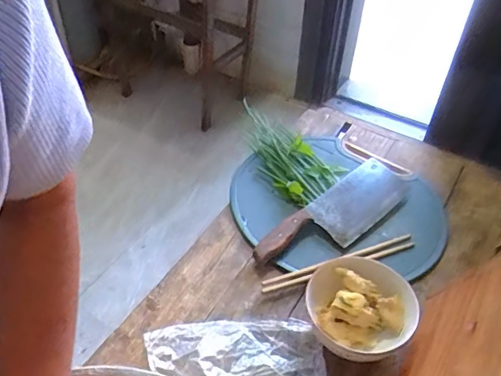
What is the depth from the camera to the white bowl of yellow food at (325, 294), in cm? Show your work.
Opposite edges: (307, 309), (420, 310)
True span parallel to the image plane ≈ 14.7 cm
Span in the image = sqrt((420 - 307)^2 + (310 - 309)^2) = 113 px
Focal length ≈ 490 px
Depth = focal length * true span / span in the image = 490 * 14.7 / 113 = 63.7 cm
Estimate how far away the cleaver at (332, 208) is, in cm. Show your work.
Opposite edges: (260, 264), (392, 170)
True span parallel to the image plane ≈ 26.0 cm
Span in the image = sqrt((392 - 260)^2 + (264 - 170)^2) = 162 px
Depth = focal length * true span / span in the image = 490 * 26.0 / 162 = 78.6 cm
